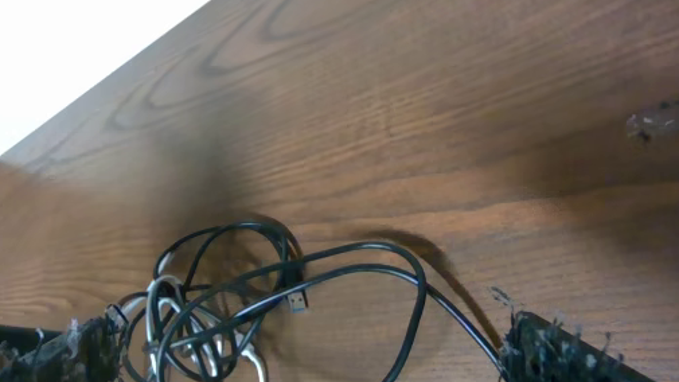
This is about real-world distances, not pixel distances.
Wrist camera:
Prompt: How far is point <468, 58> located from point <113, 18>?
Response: approx 47.0cm

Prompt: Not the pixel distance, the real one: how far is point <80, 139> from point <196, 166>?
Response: roughly 32.3cm

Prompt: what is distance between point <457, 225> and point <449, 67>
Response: 10.7cm or so.

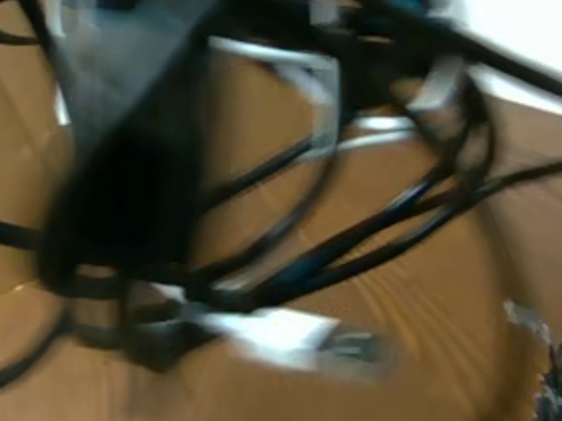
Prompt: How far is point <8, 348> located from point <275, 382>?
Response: approx 39.9cm

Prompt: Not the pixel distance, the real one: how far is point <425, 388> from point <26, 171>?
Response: roughly 63.6cm

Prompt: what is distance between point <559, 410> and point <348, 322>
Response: 52.8cm or so.

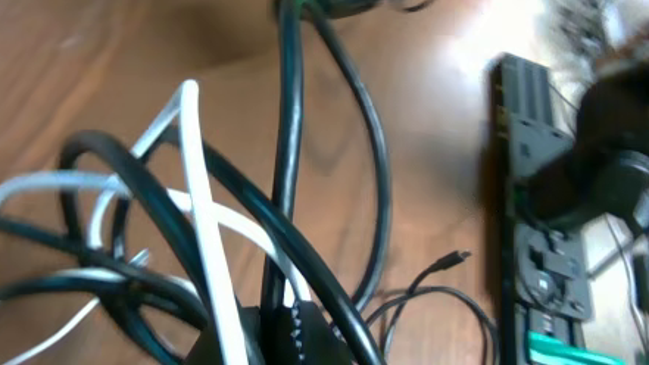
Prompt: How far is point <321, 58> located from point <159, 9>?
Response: approx 17.4cm

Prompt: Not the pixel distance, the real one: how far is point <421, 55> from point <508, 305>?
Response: roughly 28.4cm

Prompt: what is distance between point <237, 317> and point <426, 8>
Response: 59.2cm or so.

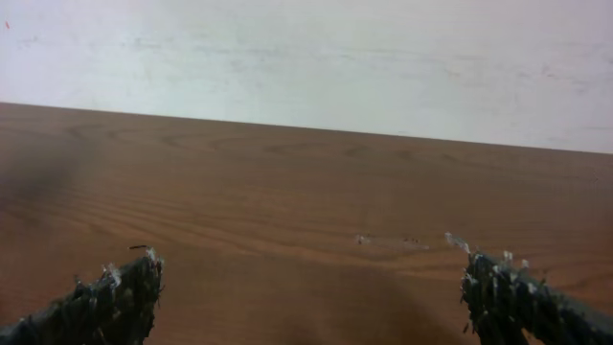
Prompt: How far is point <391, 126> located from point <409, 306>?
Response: approx 39.0cm

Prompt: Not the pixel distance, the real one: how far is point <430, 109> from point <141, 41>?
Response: roughly 56.4cm

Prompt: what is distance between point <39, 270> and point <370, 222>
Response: 35.1cm or so.

